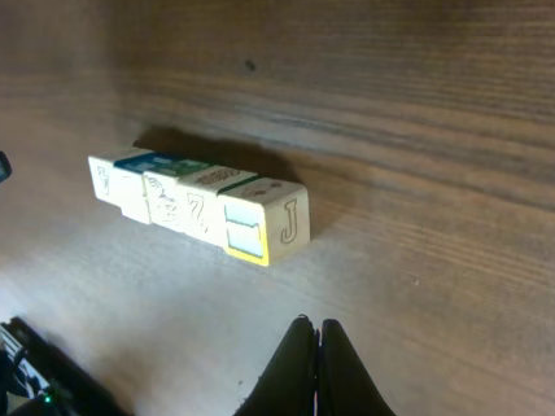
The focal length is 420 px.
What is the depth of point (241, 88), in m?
0.208
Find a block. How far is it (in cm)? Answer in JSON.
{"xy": [263, 206], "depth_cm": 17.7}
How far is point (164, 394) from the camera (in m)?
0.365
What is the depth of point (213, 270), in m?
0.266
